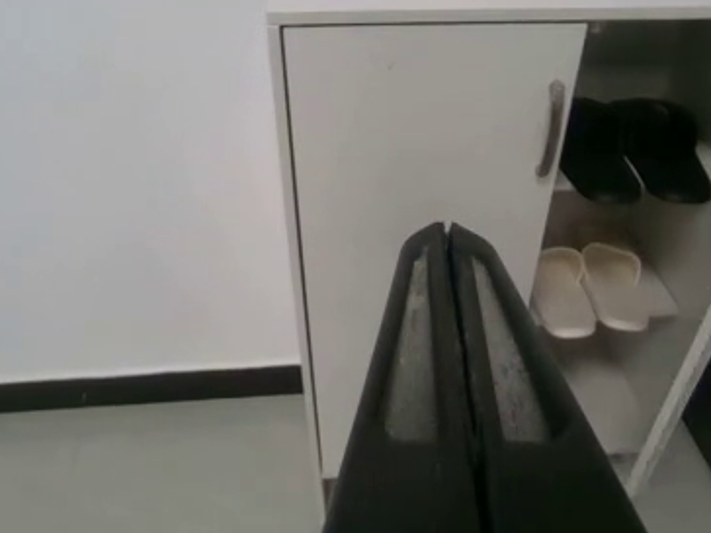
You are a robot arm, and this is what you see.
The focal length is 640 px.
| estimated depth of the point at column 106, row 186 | 761 mm. |
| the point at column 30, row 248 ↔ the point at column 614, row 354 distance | 787 mm. |
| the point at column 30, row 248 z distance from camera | 809 mm. |
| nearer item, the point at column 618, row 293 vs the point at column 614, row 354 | The point at column 618, row 293. |
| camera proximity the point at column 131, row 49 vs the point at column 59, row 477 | The point at column 131, row 49. |
